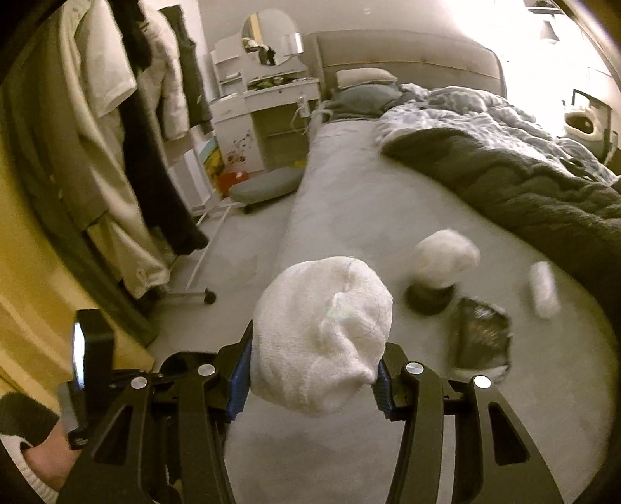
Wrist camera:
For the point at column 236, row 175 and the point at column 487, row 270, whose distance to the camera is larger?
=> The point at column 236, row 175.
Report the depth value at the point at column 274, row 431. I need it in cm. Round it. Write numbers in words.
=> Fifteen centimetres.
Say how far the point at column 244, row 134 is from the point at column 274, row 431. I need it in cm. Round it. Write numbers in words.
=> One hundred sixty-eight centimetres.
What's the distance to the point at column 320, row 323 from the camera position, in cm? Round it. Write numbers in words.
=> Eight centimetres.
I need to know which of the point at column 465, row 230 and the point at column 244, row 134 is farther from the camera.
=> The point at column 244, row 134.
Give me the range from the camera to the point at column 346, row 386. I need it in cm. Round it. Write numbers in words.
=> Seven centimetres.
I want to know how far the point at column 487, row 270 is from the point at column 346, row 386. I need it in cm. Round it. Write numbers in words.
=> Twenty-four centimetres.
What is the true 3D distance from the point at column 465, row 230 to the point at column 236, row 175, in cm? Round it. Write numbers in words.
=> One hundred fifty-four centimetres.
